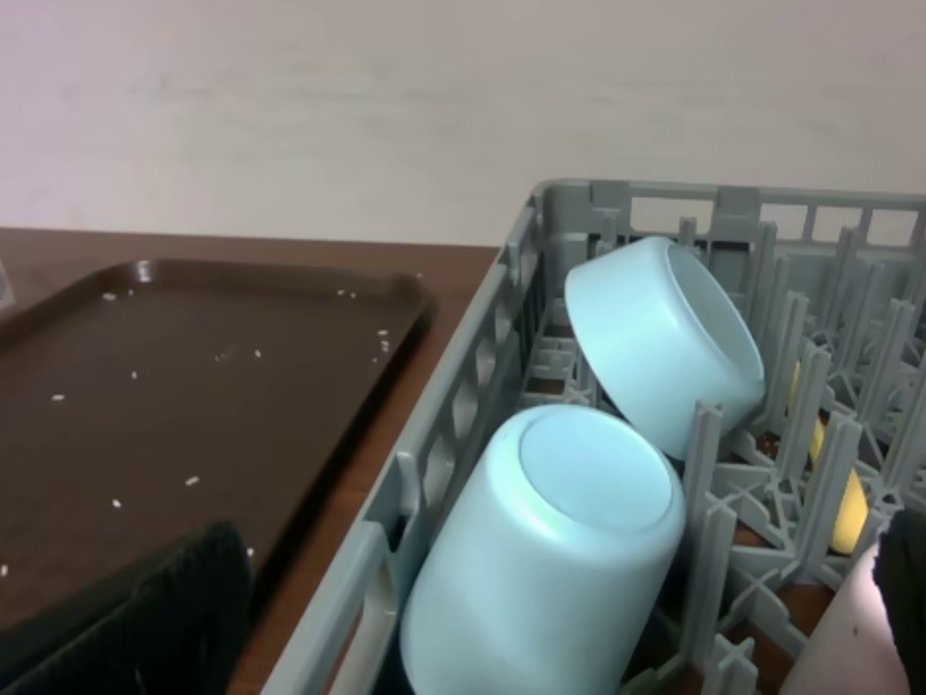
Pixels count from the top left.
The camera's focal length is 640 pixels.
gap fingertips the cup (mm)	64
